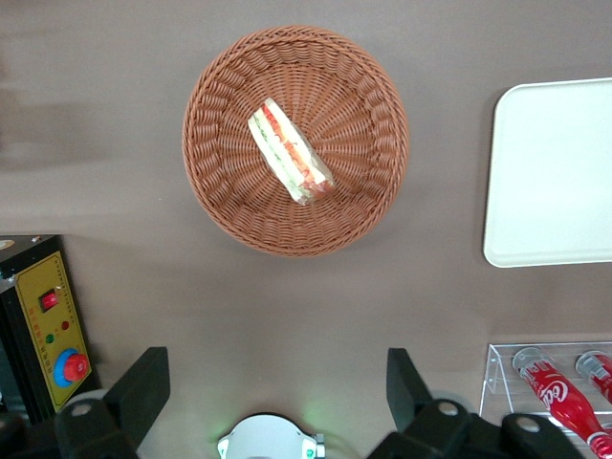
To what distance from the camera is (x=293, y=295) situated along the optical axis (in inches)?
23.89

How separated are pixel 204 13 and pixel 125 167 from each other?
0.789ft

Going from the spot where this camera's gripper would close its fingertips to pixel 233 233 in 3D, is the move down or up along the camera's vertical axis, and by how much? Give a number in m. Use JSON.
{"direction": "up", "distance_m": 0.053}

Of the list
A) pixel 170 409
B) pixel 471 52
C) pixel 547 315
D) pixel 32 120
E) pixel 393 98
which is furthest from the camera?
pixel 170 409

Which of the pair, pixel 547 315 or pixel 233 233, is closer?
pixel 233 233

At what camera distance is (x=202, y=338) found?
637mm

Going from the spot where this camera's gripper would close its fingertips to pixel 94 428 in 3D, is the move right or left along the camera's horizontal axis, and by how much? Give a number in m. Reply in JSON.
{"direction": "left", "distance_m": 0.044}

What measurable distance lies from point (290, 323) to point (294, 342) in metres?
0.038

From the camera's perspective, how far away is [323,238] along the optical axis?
532mm

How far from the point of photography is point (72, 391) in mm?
580

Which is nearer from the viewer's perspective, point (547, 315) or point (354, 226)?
point (354, 226)

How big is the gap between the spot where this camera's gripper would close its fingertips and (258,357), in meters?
0.516

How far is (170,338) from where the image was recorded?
63.9 cm

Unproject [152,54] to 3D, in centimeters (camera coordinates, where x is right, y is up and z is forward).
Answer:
(-21.0, 24.1, 49.4)

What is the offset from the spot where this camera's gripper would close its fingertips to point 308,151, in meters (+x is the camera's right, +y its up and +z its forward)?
(0.012, 0.150, 0.272)

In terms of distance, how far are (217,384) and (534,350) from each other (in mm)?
554

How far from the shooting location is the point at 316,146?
20.20 inches

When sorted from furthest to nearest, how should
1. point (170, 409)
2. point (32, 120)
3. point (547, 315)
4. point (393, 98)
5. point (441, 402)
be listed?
point (170, 409)
point (547, 315)
point (32, 120)
point (393, 98)
point (441, 402)

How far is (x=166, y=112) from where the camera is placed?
20.41 inches

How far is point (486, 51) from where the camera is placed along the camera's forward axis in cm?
48.3

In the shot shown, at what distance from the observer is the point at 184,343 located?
0.642 metres

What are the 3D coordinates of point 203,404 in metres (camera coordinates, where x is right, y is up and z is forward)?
(-0.195, -0.316, 0.683)

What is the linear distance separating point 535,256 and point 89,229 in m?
0.697

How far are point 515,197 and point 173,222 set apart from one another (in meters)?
0.515

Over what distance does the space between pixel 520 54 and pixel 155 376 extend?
0.562m

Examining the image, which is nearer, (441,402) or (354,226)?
(441,402)

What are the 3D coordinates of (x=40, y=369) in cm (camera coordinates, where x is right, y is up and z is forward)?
(-37.8, -19.0, 52.0)
